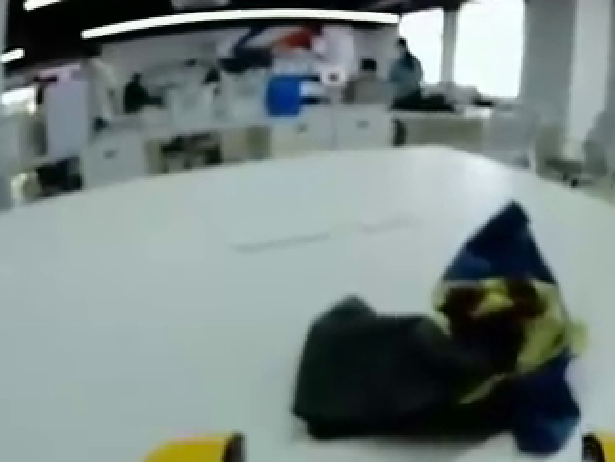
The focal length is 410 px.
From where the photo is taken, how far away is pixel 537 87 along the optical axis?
3.880 metres

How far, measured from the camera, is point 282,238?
22.27 inches

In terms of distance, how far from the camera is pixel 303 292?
16.80 inches

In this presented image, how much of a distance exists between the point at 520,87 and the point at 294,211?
459.2cm

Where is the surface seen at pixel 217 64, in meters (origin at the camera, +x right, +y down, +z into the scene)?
(-1.526, -2.589, 5.970)

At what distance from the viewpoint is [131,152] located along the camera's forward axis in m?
2.151

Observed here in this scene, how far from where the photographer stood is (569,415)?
21.7cm

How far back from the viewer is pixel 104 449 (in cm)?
23.5

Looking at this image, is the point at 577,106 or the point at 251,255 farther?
the point at 577,106

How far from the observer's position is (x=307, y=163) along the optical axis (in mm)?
1042

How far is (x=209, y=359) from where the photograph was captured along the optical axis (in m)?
0.329

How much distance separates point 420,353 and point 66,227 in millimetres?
736

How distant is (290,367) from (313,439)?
0.260ft

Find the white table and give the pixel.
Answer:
(31, 334)

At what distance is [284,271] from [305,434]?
0.246 metres

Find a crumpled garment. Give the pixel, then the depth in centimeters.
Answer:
(433, 355), 24.3 centimeters

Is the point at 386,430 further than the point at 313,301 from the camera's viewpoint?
No

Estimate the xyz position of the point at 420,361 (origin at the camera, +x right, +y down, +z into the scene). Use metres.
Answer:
(0.072, 0.085, 0.249)

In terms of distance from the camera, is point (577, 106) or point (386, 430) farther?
point (577, 106)
